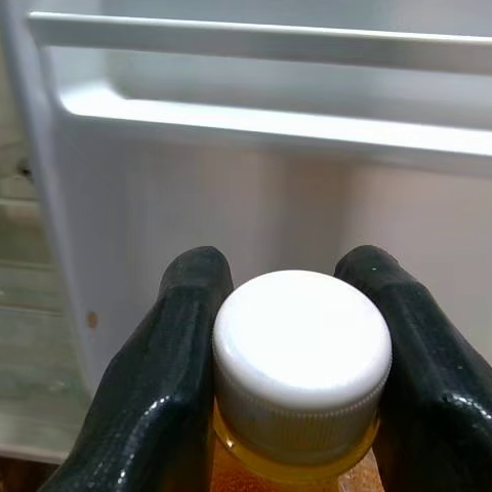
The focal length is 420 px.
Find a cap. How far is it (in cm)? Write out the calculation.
Pixel: (303, 345)
Endpoints: (302, 271), (302, 464)
Apparent size = 464 - 271 = 193 px
Actual size ≈ 3.1 cm
Depth = focal length × actual size / apparent size = 420 × 3.1 / 193 = 6.7 cm
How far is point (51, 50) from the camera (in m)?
0.198
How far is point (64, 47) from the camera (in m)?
0.198
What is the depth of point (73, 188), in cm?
24.2
